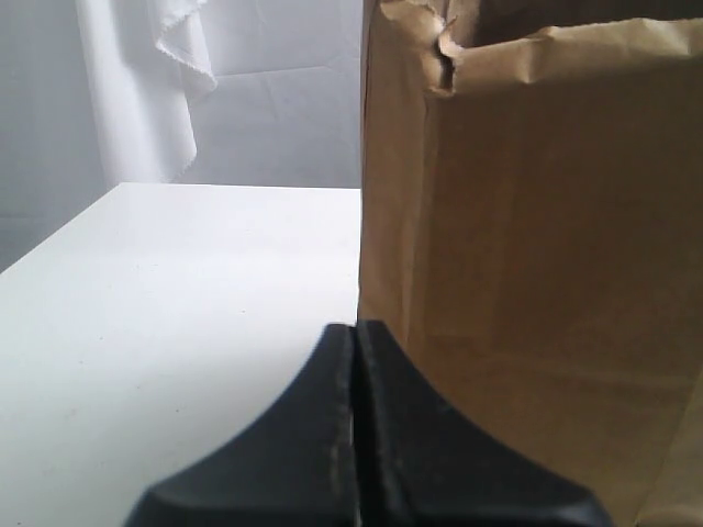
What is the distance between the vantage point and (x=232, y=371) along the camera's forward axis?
396mm

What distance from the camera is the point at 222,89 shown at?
2.866 ft

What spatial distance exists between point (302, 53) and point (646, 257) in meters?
0.765

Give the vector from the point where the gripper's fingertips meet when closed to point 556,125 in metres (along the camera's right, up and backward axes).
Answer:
(0.053, 0.062, -0.024)

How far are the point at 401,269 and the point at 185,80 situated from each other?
2.445 feet

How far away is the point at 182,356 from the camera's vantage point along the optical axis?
41.2cm

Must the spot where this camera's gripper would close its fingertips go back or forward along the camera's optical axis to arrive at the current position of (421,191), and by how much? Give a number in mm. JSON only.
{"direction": "forward", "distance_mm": 44}

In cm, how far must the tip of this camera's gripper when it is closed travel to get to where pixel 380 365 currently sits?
2.8

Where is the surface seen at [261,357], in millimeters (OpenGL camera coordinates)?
(-66, -89, -407)

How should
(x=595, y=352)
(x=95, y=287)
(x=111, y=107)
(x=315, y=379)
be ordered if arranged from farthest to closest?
(x=111, y=107) → (x=95, y=287) → (x=595, y=352) → (x=315, y=379)

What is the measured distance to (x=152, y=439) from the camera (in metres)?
0.345

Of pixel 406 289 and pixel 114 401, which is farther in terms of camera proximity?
pixel 114 401

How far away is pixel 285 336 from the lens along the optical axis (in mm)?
426

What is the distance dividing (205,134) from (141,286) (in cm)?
46.3

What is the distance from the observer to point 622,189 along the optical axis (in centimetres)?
15.1

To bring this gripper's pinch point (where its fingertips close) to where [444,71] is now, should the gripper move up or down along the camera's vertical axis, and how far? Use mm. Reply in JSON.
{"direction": "up", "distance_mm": 76}

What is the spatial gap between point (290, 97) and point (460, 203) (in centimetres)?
75.8

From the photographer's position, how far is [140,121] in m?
0.811

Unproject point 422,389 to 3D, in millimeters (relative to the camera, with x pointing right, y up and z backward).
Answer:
(12, -24, -86)

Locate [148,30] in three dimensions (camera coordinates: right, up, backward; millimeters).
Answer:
(-282, 294, -766)

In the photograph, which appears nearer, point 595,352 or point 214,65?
point 595,352

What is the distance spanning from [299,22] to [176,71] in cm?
20.2

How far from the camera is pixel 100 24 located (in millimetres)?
739

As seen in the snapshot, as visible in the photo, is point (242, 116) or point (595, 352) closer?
point (595, 352)

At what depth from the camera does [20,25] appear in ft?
2.596

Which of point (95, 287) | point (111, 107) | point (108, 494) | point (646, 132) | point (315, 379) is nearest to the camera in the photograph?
point (315, 379)

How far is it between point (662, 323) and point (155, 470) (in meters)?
0.286
